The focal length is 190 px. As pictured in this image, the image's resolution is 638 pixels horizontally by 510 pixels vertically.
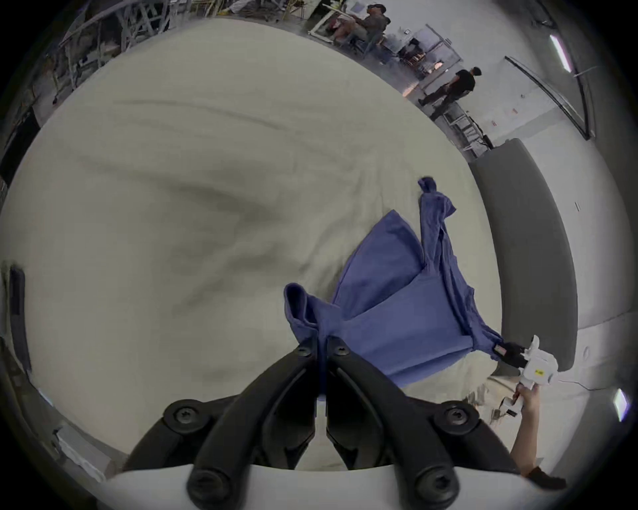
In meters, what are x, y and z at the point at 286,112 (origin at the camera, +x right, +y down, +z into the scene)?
(-0.066, -0.293, 0.309)

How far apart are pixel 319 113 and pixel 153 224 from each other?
0.397m

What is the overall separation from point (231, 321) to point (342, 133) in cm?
42.1

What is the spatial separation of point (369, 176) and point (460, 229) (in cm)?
45.6

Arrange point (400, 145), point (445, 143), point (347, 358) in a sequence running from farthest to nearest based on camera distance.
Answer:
point (445, 143) → point (400, 145) → point (347, 358)

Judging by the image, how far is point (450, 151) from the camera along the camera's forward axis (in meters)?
0.847

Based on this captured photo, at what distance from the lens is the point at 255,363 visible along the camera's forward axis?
0.193 meters

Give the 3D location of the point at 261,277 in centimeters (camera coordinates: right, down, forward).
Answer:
(-7.1, 2.6, 22.3)

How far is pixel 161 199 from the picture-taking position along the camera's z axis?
17.9cm

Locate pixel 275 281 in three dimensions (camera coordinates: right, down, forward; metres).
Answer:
(-0.055, 0.032, 0.229)

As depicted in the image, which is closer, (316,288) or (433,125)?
(316,288)

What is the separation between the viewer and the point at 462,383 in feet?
1.310

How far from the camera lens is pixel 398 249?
0.344 meters

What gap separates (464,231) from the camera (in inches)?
22.85

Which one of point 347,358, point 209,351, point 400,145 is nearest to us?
point 347,358

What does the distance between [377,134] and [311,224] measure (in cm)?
38.6

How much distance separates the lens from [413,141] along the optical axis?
0.562 m

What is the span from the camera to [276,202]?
25.6cm

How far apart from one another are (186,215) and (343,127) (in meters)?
0.381

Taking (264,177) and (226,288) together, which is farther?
(264,177)

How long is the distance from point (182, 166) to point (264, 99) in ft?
0.772

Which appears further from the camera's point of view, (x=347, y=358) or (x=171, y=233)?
(x=171, y=233)

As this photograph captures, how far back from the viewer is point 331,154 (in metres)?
0.332
